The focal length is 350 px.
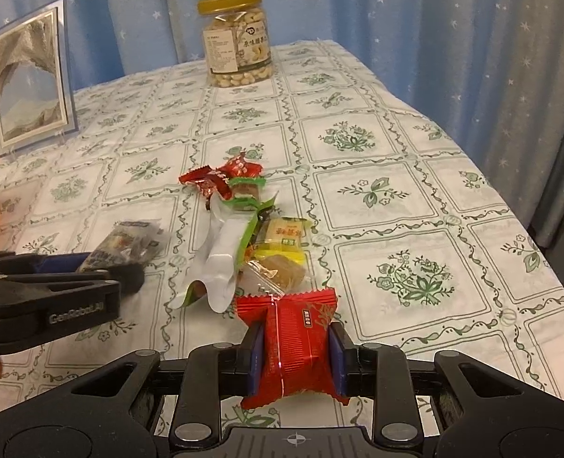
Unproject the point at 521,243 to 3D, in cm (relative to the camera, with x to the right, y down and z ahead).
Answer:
(17.3, 0.8, 21.3)

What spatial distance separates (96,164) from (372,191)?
0.997 ft

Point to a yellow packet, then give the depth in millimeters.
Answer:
(287, 235), 233 millimeters

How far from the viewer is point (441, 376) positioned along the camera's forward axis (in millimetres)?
76

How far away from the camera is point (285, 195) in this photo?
282mm

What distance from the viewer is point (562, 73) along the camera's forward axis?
0.715 metres

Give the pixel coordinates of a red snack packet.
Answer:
(294,347)

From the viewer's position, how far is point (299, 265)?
22.1 cm

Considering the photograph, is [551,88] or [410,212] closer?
[410,212]

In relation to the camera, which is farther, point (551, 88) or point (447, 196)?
point (551, 88)

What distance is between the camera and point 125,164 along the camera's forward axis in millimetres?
352

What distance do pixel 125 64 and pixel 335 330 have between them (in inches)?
29.83

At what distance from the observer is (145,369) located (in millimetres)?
79

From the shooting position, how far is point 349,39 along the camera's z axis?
2.404 feet

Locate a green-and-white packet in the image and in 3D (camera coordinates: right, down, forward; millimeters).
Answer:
(226, 254), at (-33, 15, 209)

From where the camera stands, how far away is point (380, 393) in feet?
0.224

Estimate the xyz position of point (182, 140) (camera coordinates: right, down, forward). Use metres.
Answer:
(-0.109, -0.097, 0.368)

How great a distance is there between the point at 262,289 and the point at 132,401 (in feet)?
0.441

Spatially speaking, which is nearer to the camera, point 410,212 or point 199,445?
point 199,445

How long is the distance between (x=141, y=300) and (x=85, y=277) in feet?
0.207
